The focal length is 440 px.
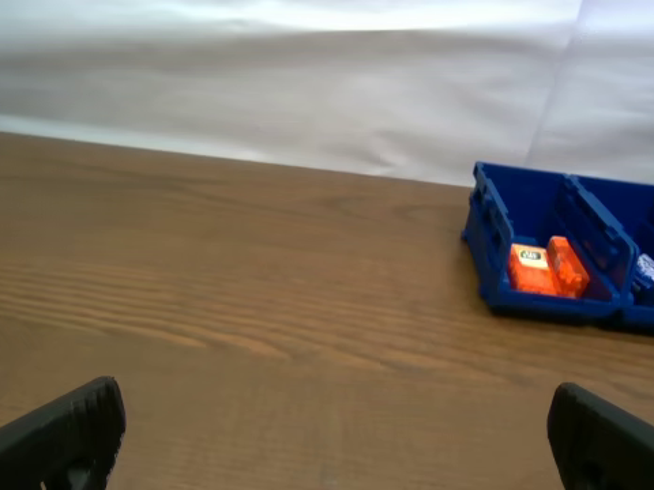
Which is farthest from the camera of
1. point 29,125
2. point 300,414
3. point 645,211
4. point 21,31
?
point 29,125

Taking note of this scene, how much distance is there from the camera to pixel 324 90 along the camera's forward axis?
1.820ft

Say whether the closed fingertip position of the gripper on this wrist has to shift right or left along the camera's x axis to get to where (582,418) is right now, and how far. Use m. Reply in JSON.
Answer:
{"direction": "right", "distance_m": 0.046}

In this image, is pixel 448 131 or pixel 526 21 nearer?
pixel 526 21

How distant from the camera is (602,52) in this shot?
0.502 m

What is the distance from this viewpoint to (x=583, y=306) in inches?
14.06

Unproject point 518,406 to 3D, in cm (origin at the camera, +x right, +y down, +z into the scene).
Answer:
(13.2, 11.1, 30.2)

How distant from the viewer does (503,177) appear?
0.470 metres

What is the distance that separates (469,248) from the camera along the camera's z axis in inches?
18.12

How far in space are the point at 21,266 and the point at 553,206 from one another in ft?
1.696

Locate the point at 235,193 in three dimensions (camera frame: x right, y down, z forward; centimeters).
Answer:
(-10.9, -6.1, 52.7)

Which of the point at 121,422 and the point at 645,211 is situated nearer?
the point at 121,422

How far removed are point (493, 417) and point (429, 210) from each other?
293mm

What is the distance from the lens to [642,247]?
1.535 feet

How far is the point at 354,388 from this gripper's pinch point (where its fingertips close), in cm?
21.5

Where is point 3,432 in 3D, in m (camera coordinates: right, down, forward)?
(-0.054, 0.031, 0.073)

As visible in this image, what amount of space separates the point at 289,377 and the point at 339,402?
0.127 ft

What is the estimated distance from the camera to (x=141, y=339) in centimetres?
32.1

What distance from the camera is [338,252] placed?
1.457ft

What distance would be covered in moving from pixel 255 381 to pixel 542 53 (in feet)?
1.575

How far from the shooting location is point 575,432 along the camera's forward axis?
0.081 m

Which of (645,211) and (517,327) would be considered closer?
(517,327)

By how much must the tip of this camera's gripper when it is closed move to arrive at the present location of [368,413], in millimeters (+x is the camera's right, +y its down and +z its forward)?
(27, 73, 190)

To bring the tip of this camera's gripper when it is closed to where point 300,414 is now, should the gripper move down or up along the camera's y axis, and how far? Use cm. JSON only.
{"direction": "down", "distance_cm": 7.2}

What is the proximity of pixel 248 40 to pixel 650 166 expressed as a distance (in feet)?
1.759

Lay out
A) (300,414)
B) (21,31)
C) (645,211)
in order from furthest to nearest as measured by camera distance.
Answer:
1. (21,31)
2. (645,211)
3. (300,414)

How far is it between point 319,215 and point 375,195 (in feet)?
0.312
